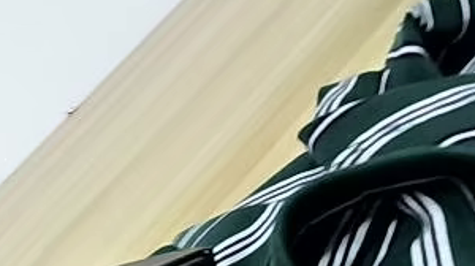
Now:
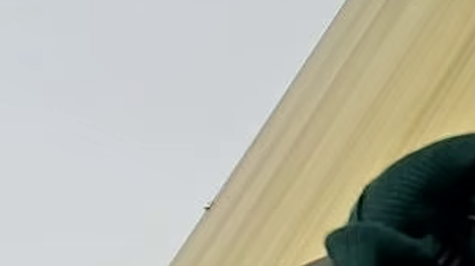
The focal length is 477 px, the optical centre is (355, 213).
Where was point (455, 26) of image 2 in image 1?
out of view
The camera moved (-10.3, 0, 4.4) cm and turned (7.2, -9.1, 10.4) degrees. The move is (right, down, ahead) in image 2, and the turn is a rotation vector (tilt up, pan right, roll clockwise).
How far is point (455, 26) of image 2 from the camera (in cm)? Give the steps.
In image 1: out of view, so can't triangulate
Depth by eye: about 43.4 cm
